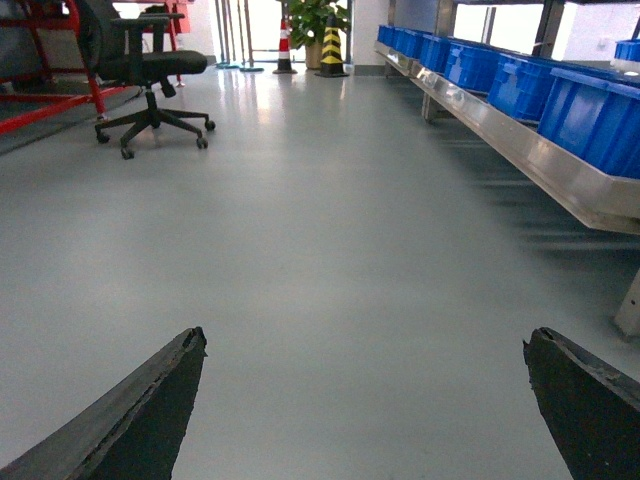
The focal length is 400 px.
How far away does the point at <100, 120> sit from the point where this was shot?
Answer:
About 2622 mm.
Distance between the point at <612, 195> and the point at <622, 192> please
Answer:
About 19 mm.
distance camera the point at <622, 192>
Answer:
About 779 mm.
